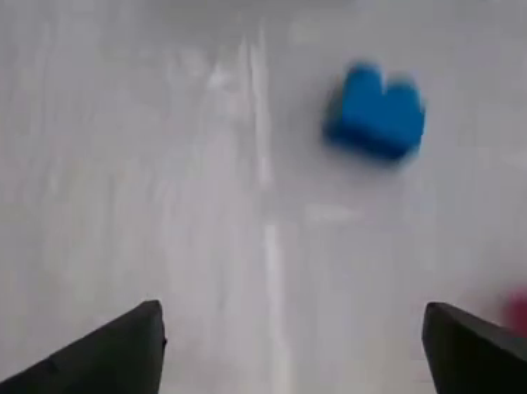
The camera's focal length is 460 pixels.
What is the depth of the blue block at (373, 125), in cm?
32.1
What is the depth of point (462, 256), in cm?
35.4
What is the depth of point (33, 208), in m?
0.282
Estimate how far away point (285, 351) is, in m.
0.305
